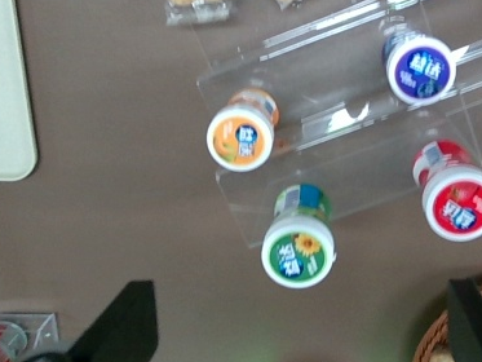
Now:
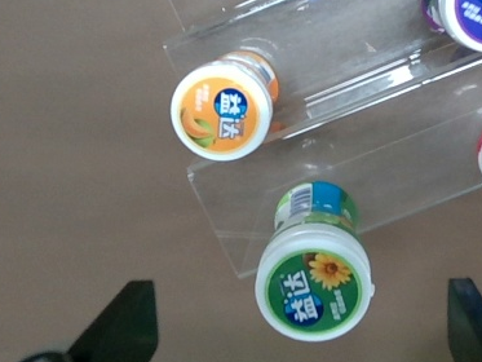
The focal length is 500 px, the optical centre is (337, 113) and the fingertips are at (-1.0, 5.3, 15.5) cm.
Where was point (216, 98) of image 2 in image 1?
[237, 131]
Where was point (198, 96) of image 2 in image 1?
[225, 129]
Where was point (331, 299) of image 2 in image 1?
[308, 261]
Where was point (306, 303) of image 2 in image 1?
[293, 264]
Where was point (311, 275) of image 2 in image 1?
[296, 247]
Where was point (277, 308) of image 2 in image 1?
[275, 266]
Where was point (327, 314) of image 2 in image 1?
[305, 271]
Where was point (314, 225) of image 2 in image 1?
[299, 216]
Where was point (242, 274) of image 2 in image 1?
[252, 245]
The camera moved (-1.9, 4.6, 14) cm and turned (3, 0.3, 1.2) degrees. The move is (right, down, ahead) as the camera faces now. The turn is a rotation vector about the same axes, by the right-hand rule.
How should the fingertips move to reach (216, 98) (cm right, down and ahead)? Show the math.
In image 1: (237, 131)
Lens distortion: small
Without the rotation = (237, 131) rotated by (-3, -0.3, -1.2) degrees = (235, 159)
Shift in y = 159 - 98 = 61 px
Pixels from centre = 159 - 113 = 46 px
Depth = (focal length · move down - pixels from centre · move ahead) / shift = (500 · 4.6 - 46 · 14) / 61 = (2300 - 644) / 61 = 1656 / 61 = 27.1 cm
Right of the camera = (x - centre x) · depth / focal length = (216 - 337) · 27.1 / 500 = -6.6 cm
Down from the camera = (y - centre y) · depth / focal length = (98 - 113) · 27.1 / 500 = -0.8 cm
From the fingertips = (right, down, depth) - fingertips = (-6.6, -0.8, 27.1) - (-1.0, 5.3, 15.5) = (-5.6, -6.1, 11.6) cm
Between the fingers? no
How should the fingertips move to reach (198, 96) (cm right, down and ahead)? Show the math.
In image 1: (225, 129)
Lens distortion: small
Without the rotation = (225, 129) rotated by (-3, -0.3, -1.2) degrees = (223, 158)
Shift in y = 158 - 96 = 62 px
Pixels from centre = 158 - 113 = 45 px
Depth = (focal length · move down - pixels from centre · move ahead) / shift = (500 · 4.6 - 45 · 14) / 62 = (2300 - 630) / 62 = 1670 / 62 = 26.9 cm
Right of the camera = (x - centre x) · depth / focal length = (198 - 337) · 26.9 / 500 = -7.5 cm
Down from the camera = (y - centre y) · depth / focal length = (96 - 113) · 26.9 / 500 = -0.9 cm
From the fingertips = (right, down, depth) - fingertips = (-7.5, -0.9, 26.9) - (-1.0, 5.3, 15.5) = (-6.5, -6.2, 11.4) cm
Between the fingers? no
